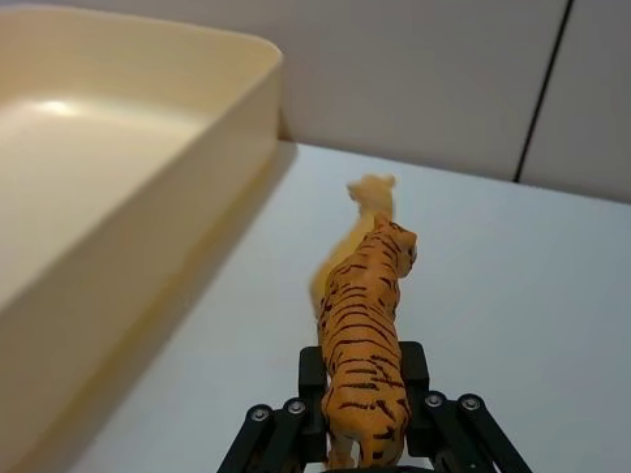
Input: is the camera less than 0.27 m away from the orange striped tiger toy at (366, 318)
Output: yes
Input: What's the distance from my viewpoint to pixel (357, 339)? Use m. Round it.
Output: 0.16 m
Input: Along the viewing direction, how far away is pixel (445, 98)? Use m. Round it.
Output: 0.39 m
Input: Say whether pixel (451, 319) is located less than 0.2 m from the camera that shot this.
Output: no
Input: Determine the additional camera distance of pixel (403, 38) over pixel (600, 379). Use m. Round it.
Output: 0.12 m
